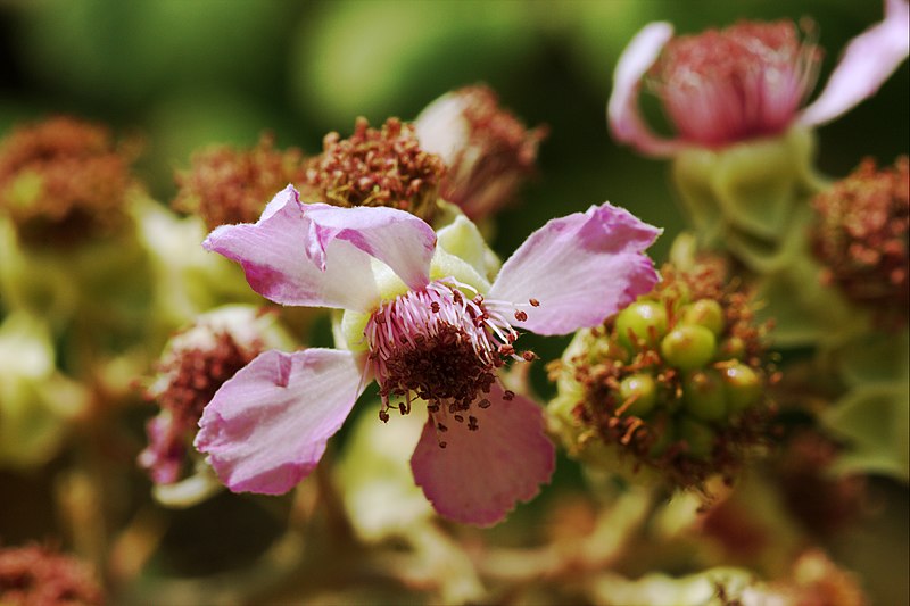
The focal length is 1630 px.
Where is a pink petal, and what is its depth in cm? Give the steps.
Position in the image: (325, 251)
Opposite edges: (203, 245), (430, 251)
Span in the image = √((430 − 203)² + (251 − 245)²) = 227 px
Real span ≈ 1.1 cm
Distance from the camera = focal length × real span / span in the image = 1630 × 1.1 / 227 = 7.9 cm
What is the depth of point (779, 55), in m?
0.108
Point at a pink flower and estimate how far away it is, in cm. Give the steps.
Position in the image: (414, 342)
Opposite edges: (206, 407), (653, 284)
Span in the image = √((653 − 206)² + (407 − 284)²) = 464 px
Real span ≈ 2.4 cm
Distance from the camera = focal length × real span / span in the image = 1630 × 2.4 / 464 = 8.4 cm
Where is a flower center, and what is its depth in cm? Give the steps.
Position in the image: (735, 81)
Opposite edges: (660, 97), (819, 60)
Span in the image = √((819 − 660)² + (97 − 60)²) = 163 px
Real span ≈ 1.1 cm
Distance from the camera = focal length × real span / span in the image = 1630 × 1.1 / 163 = 11.0 cm
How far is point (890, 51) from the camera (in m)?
0.104
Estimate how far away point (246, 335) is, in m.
0.096
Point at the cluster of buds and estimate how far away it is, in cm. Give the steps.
Position in the image: (669, 381)
Opposite edges: (567, 445), (767, 326)
Span in the image = √((767 − 567)² + (445 − 326)²) = 233 px
Real span ≈ 1.3 cm
Distance from the camera = focal length × real span / span in the image = 1630 × 1.3 / 233 = 9.1 cm
